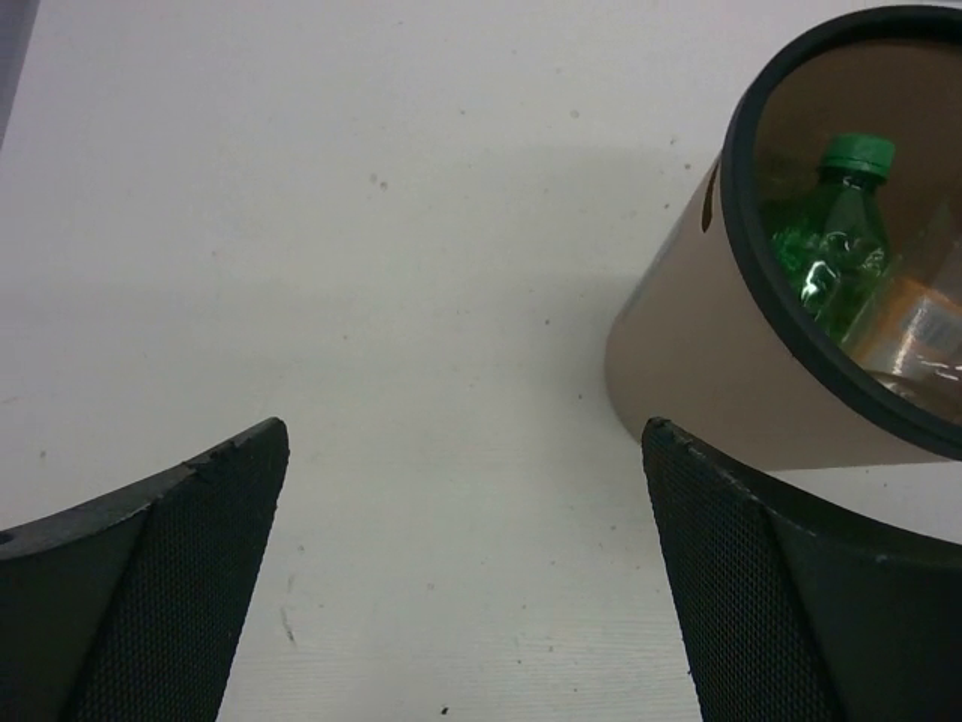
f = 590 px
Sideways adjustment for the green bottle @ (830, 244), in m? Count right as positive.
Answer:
+0.17
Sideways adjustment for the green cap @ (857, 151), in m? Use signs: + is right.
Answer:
+0.19
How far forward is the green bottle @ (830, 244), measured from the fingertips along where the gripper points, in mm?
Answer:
149
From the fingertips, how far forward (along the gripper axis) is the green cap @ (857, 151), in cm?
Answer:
18
